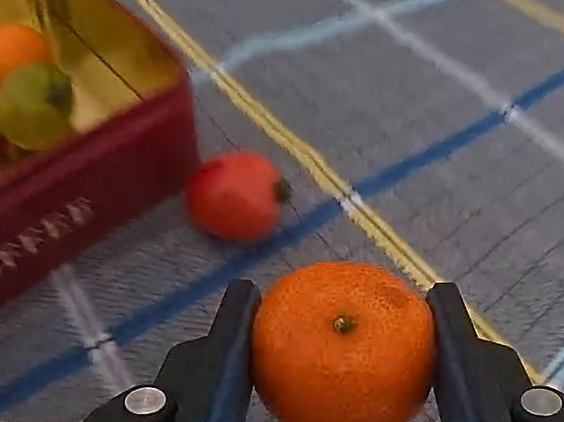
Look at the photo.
Question: Is the 6.4 centimetres finger gap wide enough to fit the red round fruit @ [239, 193]?
A. No B. Yes
Answer: B.

Question: To get to the red round fruit @ [239, 193], what vertical direction in the photo does the tangerine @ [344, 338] need to move in?
A. up B. down
Answer: A.

Question: The tangerine doesn't move. Which way, right or left, does the red round fruit @ [239, 193] need to travel in the image to reach it?
A. right B. left
Answer: A.

Question: Compared with the tangerine, is the red round fruit @ [239, 193] farther from the camera or closer to it?
A. farther B. closer
Answer: A.

